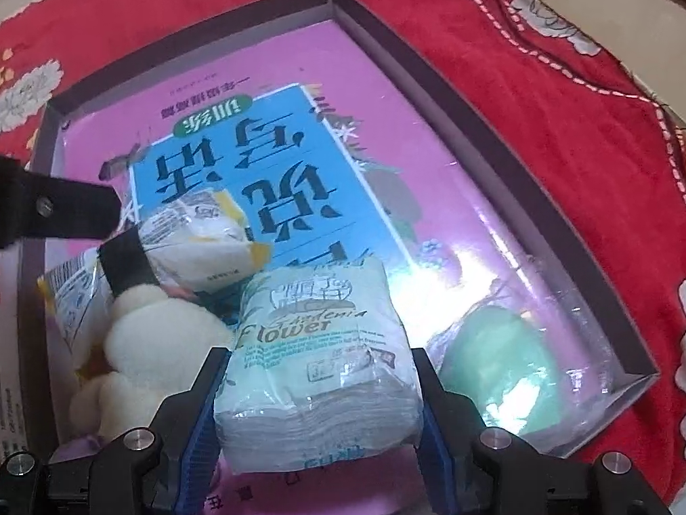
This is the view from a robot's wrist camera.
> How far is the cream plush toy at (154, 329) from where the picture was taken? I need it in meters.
Measured from the camera, the cream plush toy at (154, 329) is 0.138 m away.
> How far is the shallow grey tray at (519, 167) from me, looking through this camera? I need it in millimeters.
The shallow grey tray at (519, 167) sits 156 mm from the camera.
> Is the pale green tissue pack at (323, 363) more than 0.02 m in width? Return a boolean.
true
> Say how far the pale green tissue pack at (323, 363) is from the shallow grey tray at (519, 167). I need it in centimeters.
The real-world distance between the pale green tissue pack at (323, 363) and the shallow grey tray at (519, 167) is approximately 11.6 cm.
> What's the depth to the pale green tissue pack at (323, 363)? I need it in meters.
The z-distance from the camera to the pale green tissue pack at (323, 363) is 0.099 m.
